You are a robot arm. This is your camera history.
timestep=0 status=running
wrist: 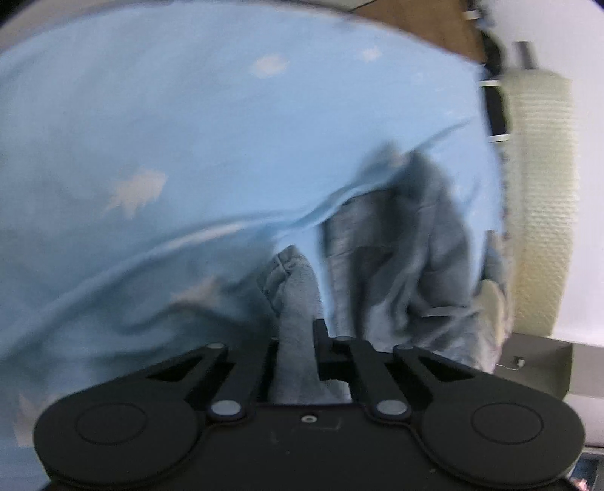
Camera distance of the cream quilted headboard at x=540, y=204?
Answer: 1.140 m
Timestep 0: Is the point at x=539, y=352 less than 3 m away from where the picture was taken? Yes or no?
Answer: Yes
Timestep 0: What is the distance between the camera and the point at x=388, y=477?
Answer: 0.039 m
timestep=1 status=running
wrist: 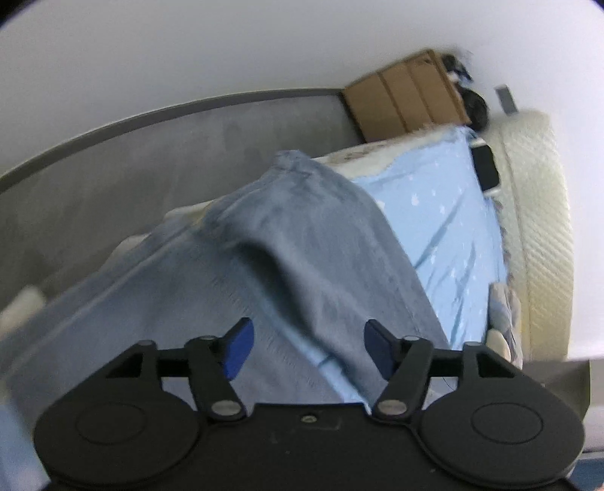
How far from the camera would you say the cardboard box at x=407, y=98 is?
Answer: 1.108 m
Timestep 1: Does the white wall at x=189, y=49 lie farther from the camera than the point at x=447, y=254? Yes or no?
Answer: No
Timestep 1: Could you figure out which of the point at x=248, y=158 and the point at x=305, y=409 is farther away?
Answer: The point at x=248, y=158
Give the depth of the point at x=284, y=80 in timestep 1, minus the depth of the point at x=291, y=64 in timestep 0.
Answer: 0.704 m
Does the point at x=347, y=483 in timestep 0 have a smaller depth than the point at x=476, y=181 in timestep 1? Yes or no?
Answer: Yes
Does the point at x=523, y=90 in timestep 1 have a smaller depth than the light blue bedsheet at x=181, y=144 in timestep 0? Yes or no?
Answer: No
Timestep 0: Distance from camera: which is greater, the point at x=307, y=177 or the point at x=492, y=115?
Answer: The point at x=492, y=115
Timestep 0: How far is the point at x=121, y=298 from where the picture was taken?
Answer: 0.127 m
